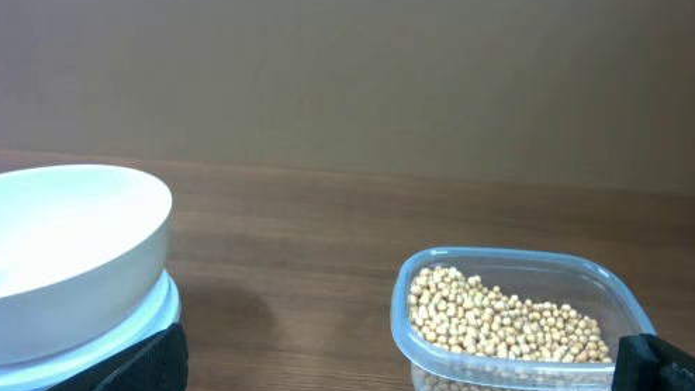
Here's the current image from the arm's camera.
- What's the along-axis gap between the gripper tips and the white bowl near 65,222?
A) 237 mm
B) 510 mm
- A
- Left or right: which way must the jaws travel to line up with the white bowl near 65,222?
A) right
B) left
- B
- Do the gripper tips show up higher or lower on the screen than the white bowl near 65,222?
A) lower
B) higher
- A
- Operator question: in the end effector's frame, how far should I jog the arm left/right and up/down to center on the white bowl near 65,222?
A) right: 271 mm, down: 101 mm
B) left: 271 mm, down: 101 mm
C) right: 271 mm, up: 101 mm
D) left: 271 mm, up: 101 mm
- B
